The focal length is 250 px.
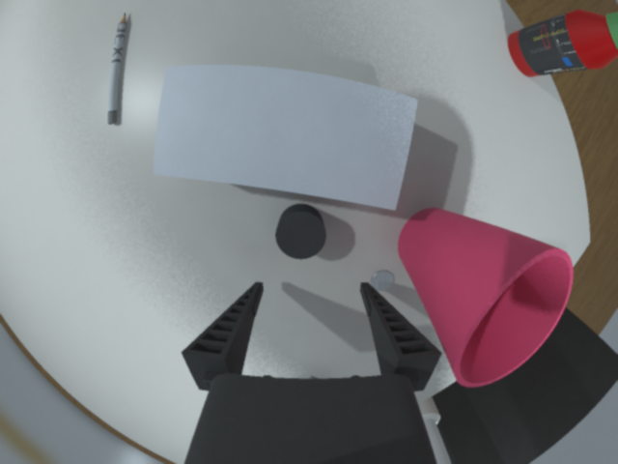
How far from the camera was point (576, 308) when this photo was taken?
1.253 meters

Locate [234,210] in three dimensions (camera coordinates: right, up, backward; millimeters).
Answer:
(-53, 15, -167)

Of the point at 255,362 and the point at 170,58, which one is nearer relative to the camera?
the point at 170,58

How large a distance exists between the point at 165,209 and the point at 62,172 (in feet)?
0.452

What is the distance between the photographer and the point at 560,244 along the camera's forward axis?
18.7cm

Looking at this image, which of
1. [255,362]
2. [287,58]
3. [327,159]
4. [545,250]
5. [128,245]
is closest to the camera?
[545,250]

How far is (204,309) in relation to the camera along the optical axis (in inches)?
7.71

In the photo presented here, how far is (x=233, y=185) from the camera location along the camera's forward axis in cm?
16.2

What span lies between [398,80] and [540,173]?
6.75 inches

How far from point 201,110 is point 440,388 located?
384 mm

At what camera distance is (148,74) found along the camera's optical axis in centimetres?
13.0

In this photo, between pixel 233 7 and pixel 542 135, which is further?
pixel 542 135

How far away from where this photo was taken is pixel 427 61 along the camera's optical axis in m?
0.133

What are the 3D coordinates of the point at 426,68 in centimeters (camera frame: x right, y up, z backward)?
(8.4, 11.7, -13.5)

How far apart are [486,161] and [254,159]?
0.177m

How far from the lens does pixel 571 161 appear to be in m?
0.154

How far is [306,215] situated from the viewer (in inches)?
5.77
